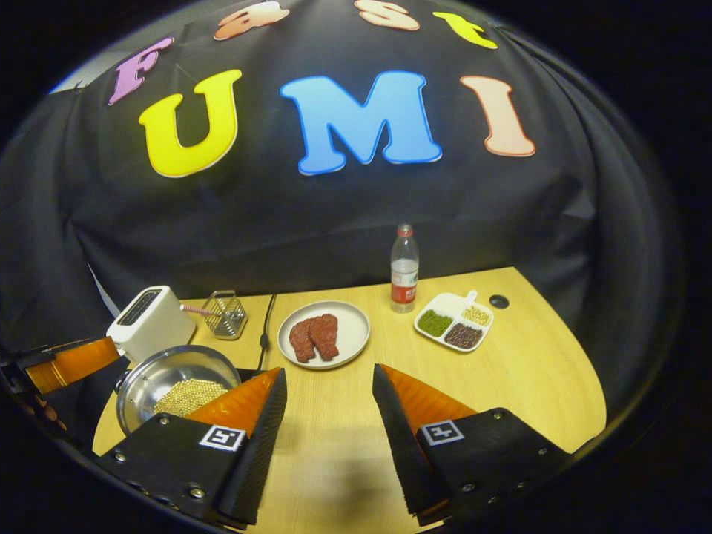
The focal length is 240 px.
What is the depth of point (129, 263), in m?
0.571
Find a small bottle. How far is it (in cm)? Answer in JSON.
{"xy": [406, 256], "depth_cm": 47.6}
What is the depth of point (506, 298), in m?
0.488
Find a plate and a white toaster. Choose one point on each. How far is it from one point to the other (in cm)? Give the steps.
Plate: pixel (353, 320), depth: about 55.1 cm
White toaster: pixel (152, 327), depth: about 40.5 cm
Offset in the image plane: about 44.1 cm
Depth offset = 55.1 - 40.5 = 14.6 cm
Straight-line distance = sqrt(offset in the image plane^2 + depth offset^2) = sqrt(44.1^2 + 14.6^2) = 46.5 cm
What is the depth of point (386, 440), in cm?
28.0
